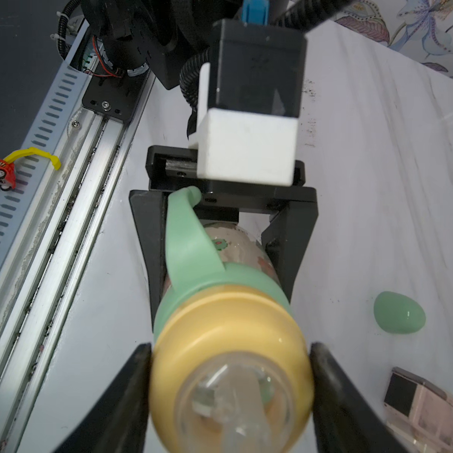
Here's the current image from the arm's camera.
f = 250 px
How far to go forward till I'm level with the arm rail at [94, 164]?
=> 29.0cm or so.
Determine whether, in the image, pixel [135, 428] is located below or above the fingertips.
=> In the image, pixel [135, 428] is below the fingertips.
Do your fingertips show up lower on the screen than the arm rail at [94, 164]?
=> Yes.
